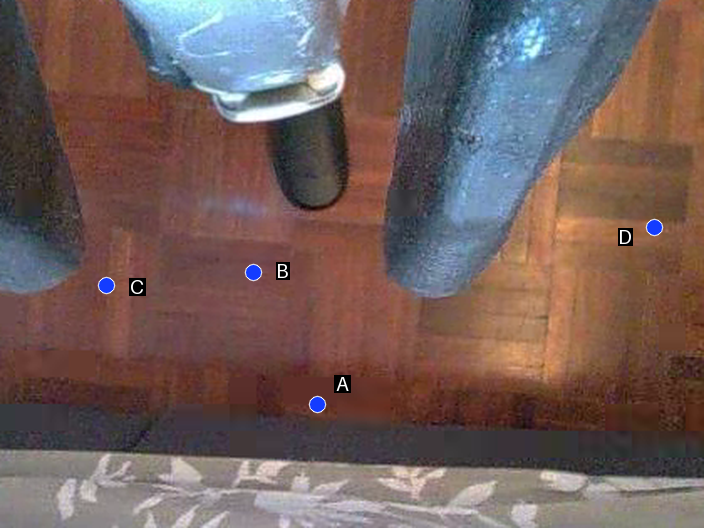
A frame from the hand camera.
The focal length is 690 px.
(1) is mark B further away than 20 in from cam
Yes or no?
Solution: yes
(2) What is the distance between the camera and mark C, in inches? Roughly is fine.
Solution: 26 in
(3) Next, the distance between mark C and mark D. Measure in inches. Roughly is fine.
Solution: 22 in
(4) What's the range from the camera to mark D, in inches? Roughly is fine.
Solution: 28 in
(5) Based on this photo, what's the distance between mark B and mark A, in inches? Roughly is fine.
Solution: 6 in
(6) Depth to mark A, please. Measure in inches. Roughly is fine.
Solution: 27 in
